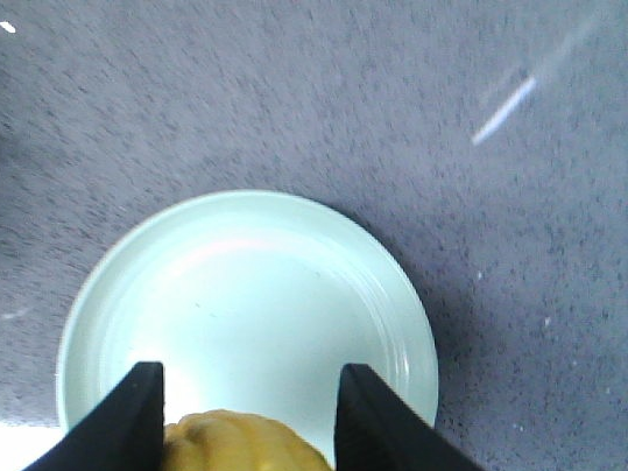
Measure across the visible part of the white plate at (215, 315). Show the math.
Actual span ~ 19.1 cm
Endpoints: (76, 300), (433, 339)
Span in pixels = sqrt((433 - 76)**2 + (339 - 300)**2) = 359 px
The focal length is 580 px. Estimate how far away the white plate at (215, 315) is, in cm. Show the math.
Depth = focal length * actual span / span in pixels = 580 * 19.1 / 359 = 30.9 cm
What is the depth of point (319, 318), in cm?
33.0
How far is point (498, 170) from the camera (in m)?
0.364
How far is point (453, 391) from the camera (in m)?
0.338
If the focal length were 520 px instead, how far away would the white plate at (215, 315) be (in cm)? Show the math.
Depth = focal length * actual span / span in pixels = 520 * 19.1 / 359 = 27.7 cm
